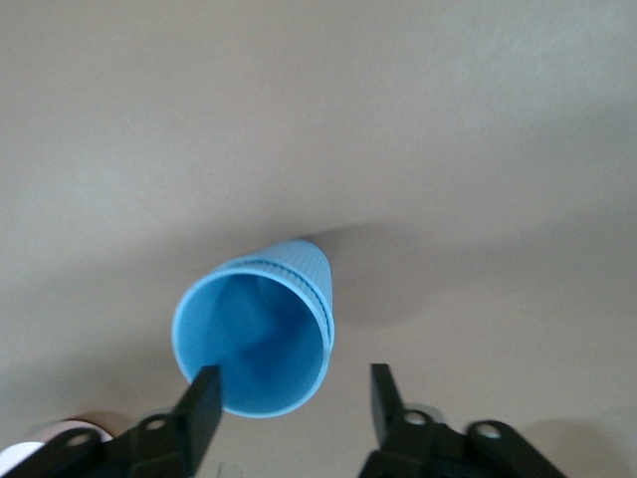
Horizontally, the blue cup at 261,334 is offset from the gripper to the left.
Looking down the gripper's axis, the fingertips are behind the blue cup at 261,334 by 4 inches.
